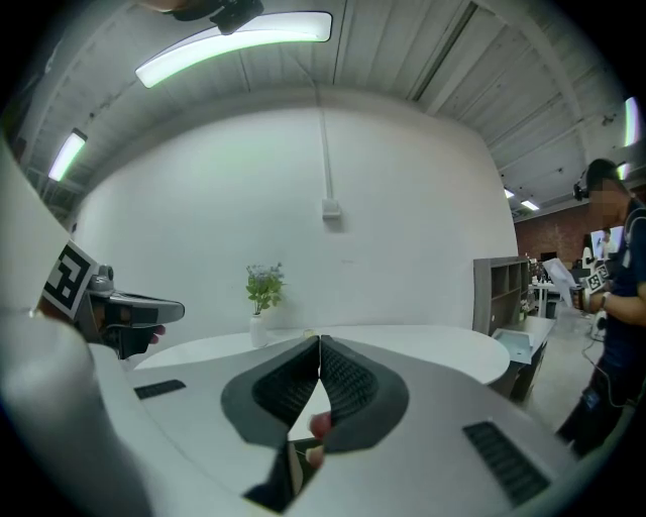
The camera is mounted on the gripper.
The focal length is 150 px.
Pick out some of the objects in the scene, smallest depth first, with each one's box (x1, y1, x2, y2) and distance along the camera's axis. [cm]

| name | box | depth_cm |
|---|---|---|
| white vase | [249, 315, 267, 348] | 49.7 |
| green potted plant | [246, 263, 284, 347] | 53.3 |
| white wall outlet box | [322, 199, 341, 219] | 68.8 |

